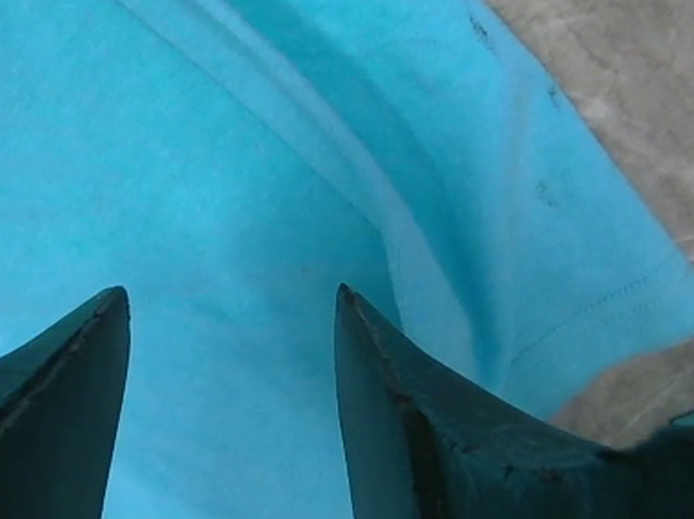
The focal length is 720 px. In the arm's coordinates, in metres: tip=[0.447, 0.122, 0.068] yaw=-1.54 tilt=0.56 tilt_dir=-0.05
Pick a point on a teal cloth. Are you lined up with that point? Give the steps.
Teal cloth: at (11, 49)
Going straight down, the gripper lands at: (226, 226)
Gap right in the picture ≈ -0.054 m
Gap up in the picture ≈ 0.048 m
Picture right, in the arm's axes = (cos(yaw), sin(yaw)) = (cos(-1.54), sin(-1.54)) = (0.031, -1.000)
Picture up, in the arm's axes = (-sin(yaw), cos(yaw)) = (1.000, 0.031)
Move = gap right * picture right + gap up * picture up = -0.054 * (0.031, -1.000) + 0.048 * (1.000, 0.031) = (0.046, 0.055) m
New position = tip + move = (0.447, 0.122) + (0.046, 0.055) = (0.493, 0.177) m
Length of the move = sqrt(0.046^2 + 0.055^2) = 0.072 m
Lined up (within 0.02 m)? 0.072 >= 0.02, so no
